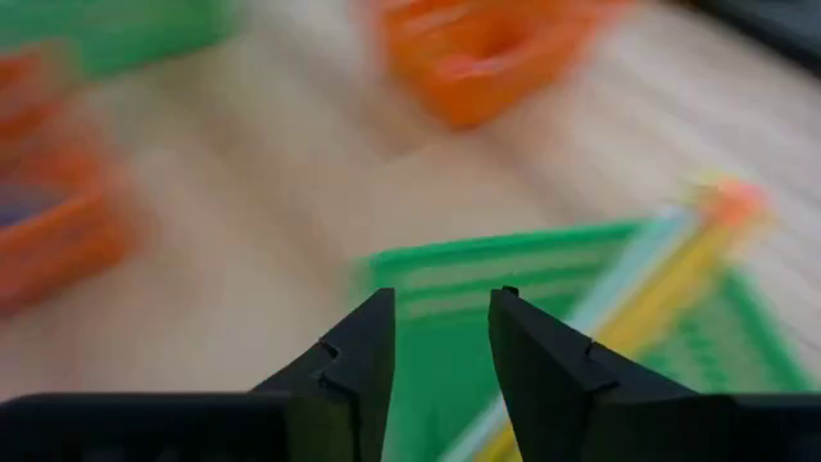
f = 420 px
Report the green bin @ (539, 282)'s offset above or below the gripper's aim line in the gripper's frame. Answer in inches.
Go 1.4 inches down.
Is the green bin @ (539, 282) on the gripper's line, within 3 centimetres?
No
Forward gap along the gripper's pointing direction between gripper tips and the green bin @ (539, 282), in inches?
Estimated 3.2 inches.
